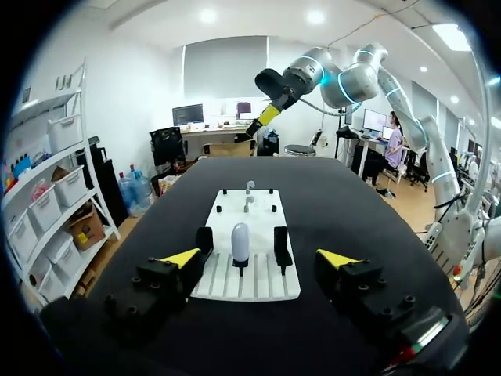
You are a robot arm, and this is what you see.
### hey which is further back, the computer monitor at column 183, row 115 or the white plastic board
I'd go with the computer monitor.

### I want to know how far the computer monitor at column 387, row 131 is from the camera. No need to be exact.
Around 80 in.

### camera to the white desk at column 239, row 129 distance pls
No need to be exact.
About 84 in from the camera.

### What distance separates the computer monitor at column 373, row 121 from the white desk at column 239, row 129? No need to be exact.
roughly 88 in

